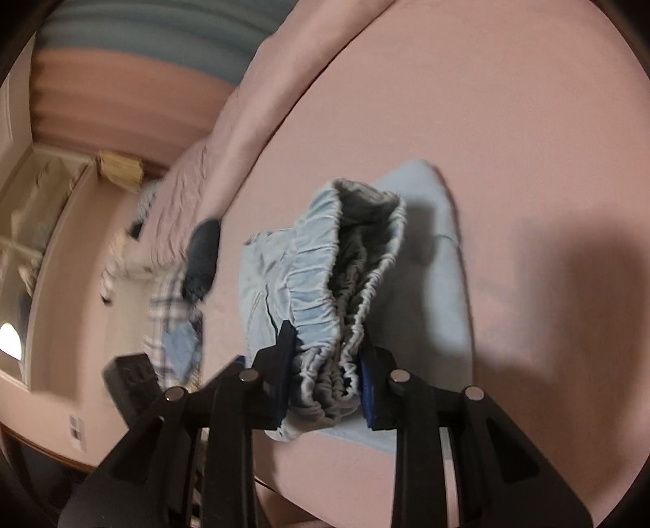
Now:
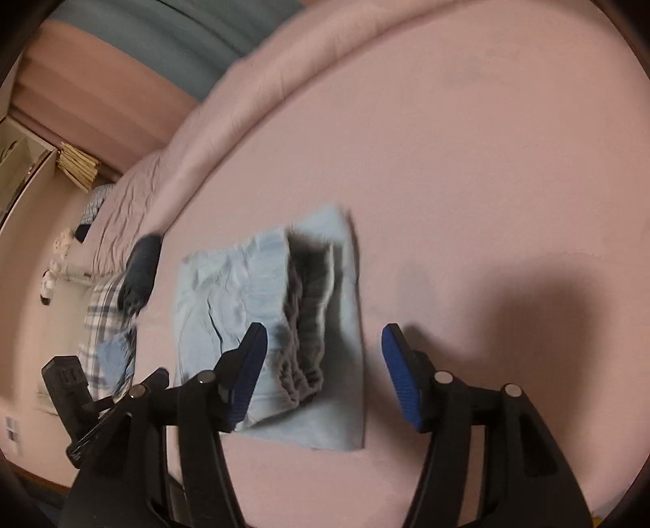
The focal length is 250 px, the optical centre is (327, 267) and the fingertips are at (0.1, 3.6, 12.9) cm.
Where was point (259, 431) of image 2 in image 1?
[336, 430]
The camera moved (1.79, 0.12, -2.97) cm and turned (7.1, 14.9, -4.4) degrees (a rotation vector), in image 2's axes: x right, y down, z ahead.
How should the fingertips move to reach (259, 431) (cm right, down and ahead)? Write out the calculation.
Match in image 1: (336, 430)
Lens distortion: too large to triangulate
Estimated depth ≈ 15.3 cm
Right of the camera ≈ -5.1 cm
Down from the camera ≈ 12.4 cm
Offset = (right, down, depth) − fingertips = (-5.1, 12.4, 15.3) − (0.1, 3.6, 12.9) = (-5.2, 8.8, 2.4) cm
Between the fingers? no
